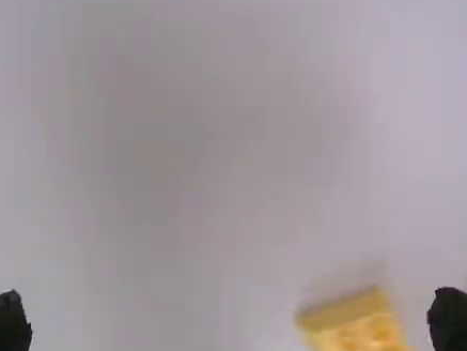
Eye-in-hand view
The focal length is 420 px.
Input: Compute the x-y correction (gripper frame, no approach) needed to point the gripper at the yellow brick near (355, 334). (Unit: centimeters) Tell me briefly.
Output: Move 6.0 centimetres right and 8.7 centimetres down.
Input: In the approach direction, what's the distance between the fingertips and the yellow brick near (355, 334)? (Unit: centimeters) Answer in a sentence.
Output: The approach depth from the fingertips to the yellow brick near (355, 334) is about 7.1 centimetres.
